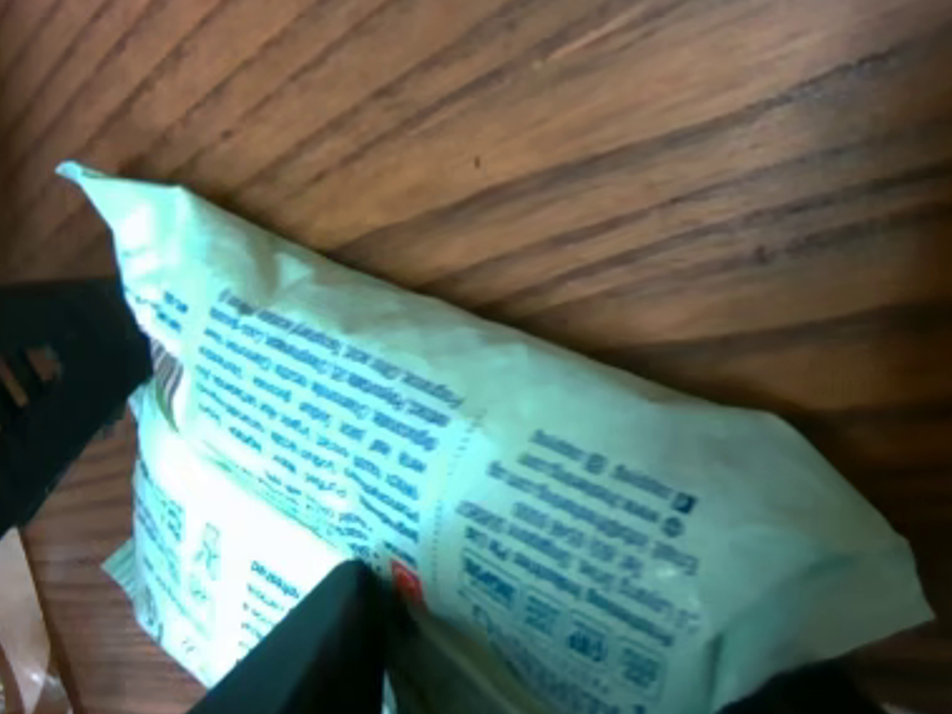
Q1. Hey, is the packet at (x=631, y=551) within 4 centimetres of your fingertips right now? Answer yes or no.
A1. Yes.

